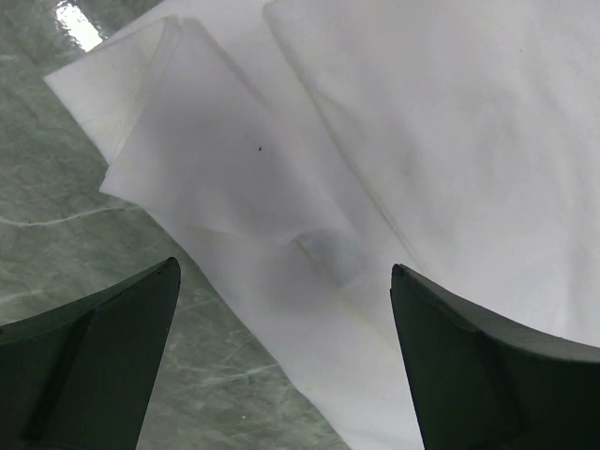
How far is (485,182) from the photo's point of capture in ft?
0.652

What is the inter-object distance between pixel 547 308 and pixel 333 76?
22.5 centimetres

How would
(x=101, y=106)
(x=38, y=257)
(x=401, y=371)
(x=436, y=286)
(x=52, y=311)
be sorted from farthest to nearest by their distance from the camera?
(x=401, y=371) → (x=38, y=257) → (x=101, y=106) → (x=436, y=286) → (x=52, y=311)

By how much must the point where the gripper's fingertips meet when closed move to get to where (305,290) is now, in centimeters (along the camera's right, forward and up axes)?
(1.0, 6.5, -1.9)

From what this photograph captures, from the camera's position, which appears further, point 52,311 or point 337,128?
point 337,128

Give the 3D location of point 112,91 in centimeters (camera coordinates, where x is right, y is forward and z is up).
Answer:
(-7.6, 14.9, 5.6)

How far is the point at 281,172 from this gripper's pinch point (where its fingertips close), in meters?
0.053

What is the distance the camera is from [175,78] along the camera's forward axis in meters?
0.150

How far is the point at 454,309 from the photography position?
9.5 cm

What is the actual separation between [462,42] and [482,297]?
15.9 cm

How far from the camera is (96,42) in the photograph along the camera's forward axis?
5.52 inches

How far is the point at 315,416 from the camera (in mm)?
275

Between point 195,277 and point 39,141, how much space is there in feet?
0.311

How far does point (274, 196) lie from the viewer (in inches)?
7.20

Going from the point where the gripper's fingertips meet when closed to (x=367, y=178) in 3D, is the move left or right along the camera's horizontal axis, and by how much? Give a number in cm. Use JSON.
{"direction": "right", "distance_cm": 4.1}

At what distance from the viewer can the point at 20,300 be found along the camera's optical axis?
0.188m

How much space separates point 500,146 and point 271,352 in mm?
178

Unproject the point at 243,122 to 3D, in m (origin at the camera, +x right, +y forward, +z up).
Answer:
(-0.025, 0.164, 0.047)

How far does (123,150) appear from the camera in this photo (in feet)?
0.528

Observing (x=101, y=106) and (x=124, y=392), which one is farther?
(x=101, y=106)

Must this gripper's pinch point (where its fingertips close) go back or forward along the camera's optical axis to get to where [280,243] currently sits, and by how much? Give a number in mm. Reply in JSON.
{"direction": "forward", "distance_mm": 47}

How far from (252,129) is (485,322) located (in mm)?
122

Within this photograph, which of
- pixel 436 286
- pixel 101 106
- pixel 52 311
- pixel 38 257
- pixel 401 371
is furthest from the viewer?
pixel 401 371

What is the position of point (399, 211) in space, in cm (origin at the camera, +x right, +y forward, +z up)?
(5.5, 19.9, 0.9)

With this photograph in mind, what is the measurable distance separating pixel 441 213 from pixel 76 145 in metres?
0.183

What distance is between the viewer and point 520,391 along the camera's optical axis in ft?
0.203

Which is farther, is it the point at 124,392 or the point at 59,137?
the point at 59,137
